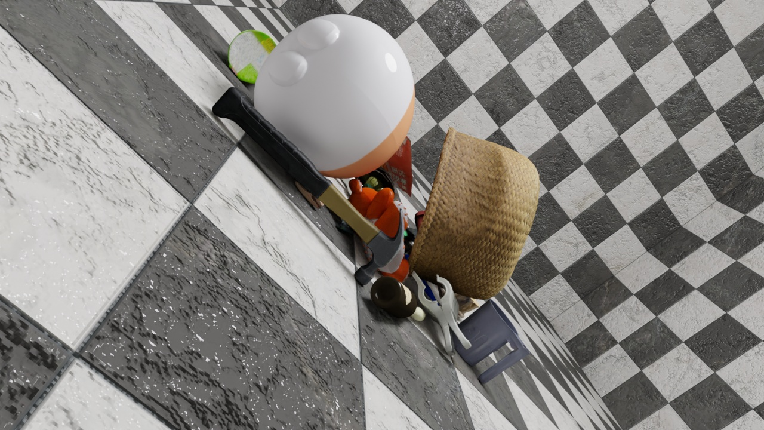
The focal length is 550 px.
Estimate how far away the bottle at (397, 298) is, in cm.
83.3
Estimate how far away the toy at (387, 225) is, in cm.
94.2
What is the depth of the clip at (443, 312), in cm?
94.4
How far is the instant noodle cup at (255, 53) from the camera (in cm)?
108.4
